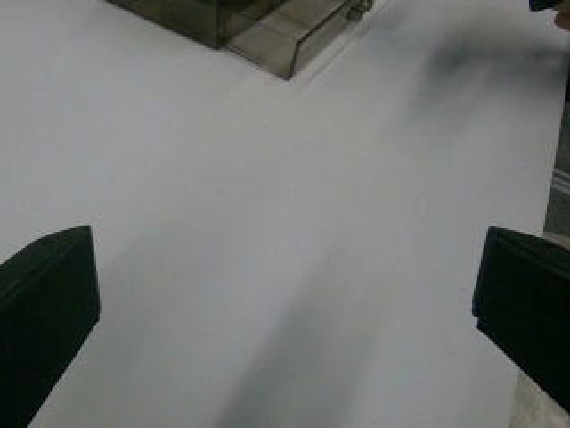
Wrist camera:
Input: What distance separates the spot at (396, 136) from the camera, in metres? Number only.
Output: 0.277
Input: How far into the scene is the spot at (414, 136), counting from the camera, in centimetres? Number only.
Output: 28.0
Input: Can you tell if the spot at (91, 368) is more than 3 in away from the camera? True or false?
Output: True.
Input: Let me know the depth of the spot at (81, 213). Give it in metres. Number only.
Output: 0.200
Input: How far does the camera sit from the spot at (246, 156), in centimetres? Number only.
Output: 24.3
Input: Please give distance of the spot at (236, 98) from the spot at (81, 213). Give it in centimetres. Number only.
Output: 13.4
